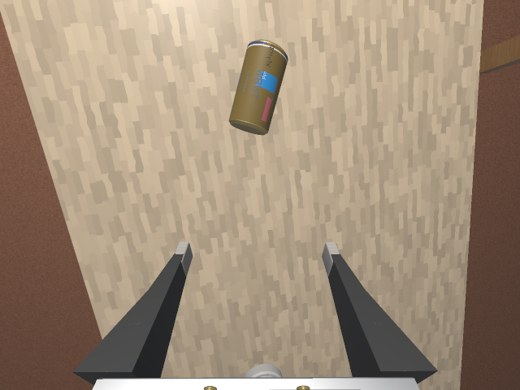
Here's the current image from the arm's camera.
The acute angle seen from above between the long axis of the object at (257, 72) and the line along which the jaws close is 75°.
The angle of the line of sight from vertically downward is 13°.
